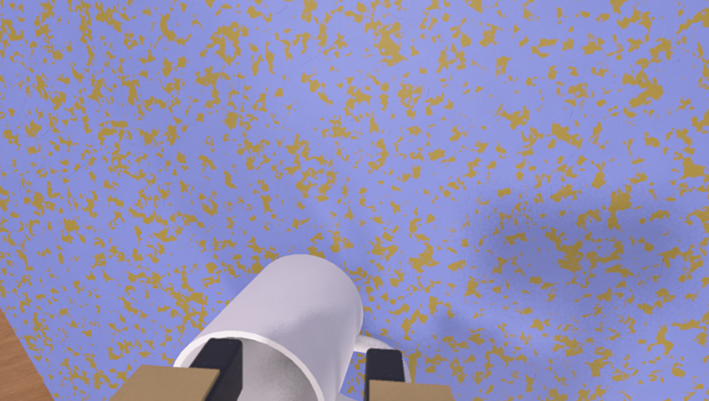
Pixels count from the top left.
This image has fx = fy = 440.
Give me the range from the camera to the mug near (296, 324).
Approximately 214 millimeters.
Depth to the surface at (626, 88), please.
232 millimeters.
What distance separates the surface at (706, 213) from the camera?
Estimated at 239 millimeters.
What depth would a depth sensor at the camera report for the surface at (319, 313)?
The camera is 233 millimeters from the surface at (319, 313).
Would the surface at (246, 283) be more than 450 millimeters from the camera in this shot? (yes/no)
no
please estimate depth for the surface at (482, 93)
246 millimeters.
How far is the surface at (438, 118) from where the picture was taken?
About 254 millimeters from the camera.
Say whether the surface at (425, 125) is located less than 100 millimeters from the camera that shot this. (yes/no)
no
